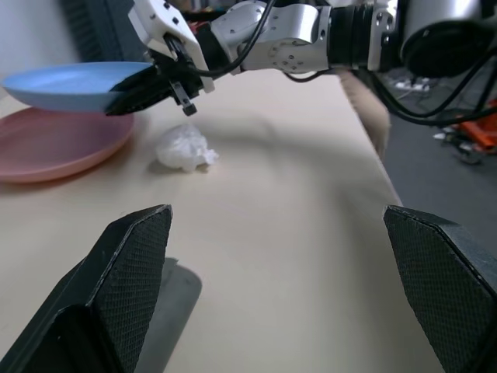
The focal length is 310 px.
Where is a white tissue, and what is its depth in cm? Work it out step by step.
Location: (182, 148)
Endpoints: (166, 165), (204, 136)
Apparent size = √((204 − 166)² + (165 − 136)²) = 48 px
True size ≈ 5.4 cm
Distance from the camera = focal length × true size ÷ apparent size = 310 × 5.4 ÷ 48 = 34.9 cm
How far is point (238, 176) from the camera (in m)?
0.33
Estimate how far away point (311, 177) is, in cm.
32.7
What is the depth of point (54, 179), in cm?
35.1
